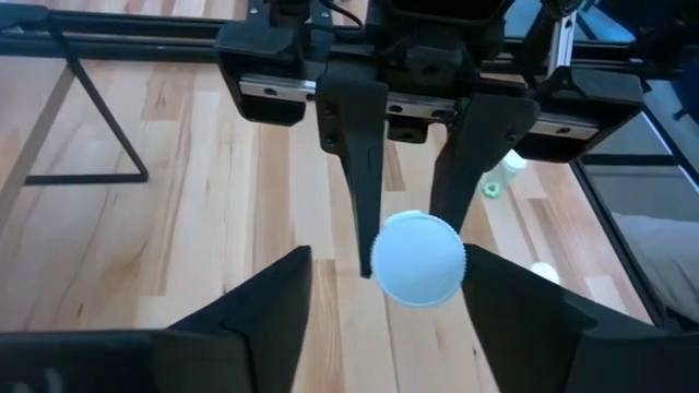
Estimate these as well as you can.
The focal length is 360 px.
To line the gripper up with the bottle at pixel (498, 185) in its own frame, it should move 6.3 in right and 2.7 in down.
